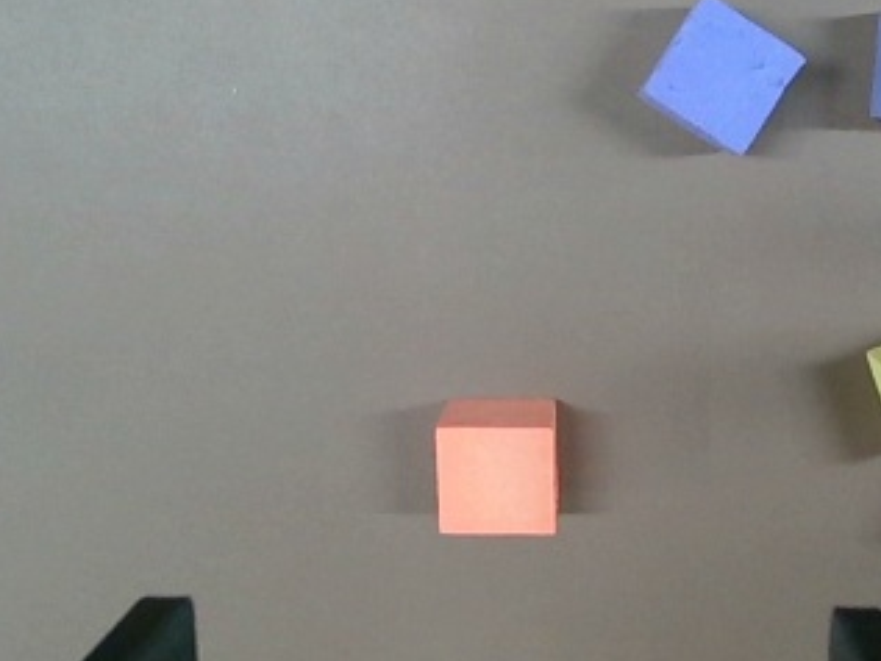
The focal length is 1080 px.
A grasp on the orange block requires a jaw opening of about 66 millimetres.
The camera sees the orange block at a depth of 571 millimetres.
